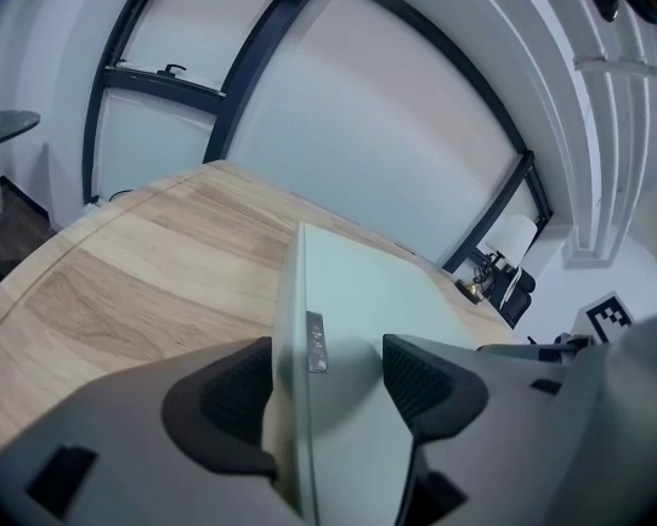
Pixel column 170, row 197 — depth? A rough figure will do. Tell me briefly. Looks like 200 mm.
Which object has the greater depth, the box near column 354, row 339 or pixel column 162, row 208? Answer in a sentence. I think pixel column 162, row 208.
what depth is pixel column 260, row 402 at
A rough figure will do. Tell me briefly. About 74 mm from the camera.
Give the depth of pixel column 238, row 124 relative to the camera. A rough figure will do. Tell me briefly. Roughly 631 mm from the viewpoint.
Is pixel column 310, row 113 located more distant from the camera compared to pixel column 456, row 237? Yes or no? No
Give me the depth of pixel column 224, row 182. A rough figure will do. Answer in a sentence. That's 321 mm.
